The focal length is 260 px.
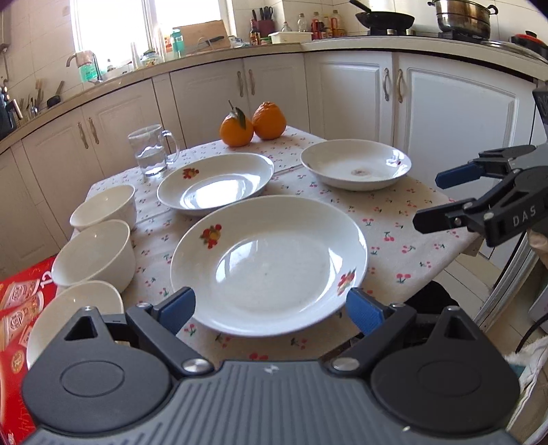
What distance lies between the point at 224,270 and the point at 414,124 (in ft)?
3.153

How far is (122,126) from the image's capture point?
992mm

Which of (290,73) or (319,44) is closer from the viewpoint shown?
(319,44)

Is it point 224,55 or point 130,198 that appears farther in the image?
point 224,55

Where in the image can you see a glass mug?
(150,150)

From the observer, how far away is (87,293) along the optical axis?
0.179m

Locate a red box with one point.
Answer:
(20, 308)

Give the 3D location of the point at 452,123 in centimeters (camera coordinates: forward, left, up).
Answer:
(67.4, -64.0, 37.7)

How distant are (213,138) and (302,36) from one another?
0.812 m

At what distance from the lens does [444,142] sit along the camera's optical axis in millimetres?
745

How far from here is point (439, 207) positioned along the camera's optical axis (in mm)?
154

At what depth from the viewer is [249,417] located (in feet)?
0.138

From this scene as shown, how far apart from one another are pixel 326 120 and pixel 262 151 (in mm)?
975

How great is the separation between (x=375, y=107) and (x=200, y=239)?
40.76 inches

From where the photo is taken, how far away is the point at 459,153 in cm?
70.6

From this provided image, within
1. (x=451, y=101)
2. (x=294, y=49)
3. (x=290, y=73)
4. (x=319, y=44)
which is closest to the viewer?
(x=451, y=101)

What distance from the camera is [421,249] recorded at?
24.4 cm

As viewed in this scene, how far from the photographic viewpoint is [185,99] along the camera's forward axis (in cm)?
107.9

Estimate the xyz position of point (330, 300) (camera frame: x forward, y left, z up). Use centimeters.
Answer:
(19.6, -4.7, -5.6)
